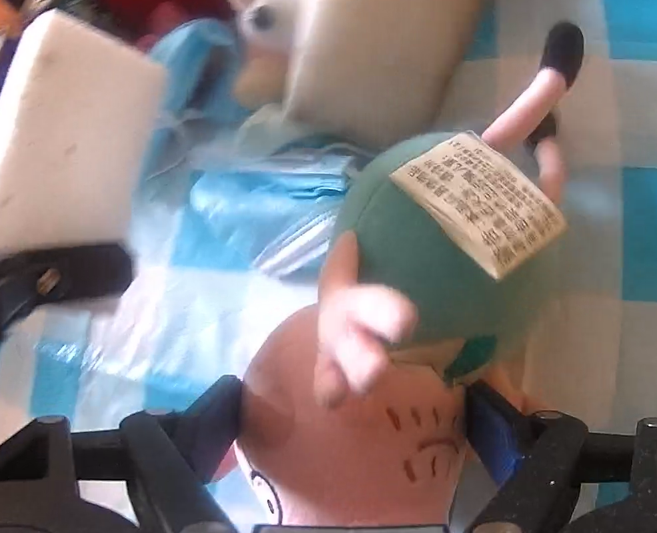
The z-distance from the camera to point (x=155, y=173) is 28 centimeters.
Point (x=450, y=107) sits 21 centimeters from the camera.
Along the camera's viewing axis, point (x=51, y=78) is 13 centimeters out.
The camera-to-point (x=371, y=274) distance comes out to 11 centimeters.
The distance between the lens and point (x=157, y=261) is 27 centimeters.
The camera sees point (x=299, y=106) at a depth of 19 centimeters.
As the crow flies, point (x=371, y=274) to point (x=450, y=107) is 13 centimeters.
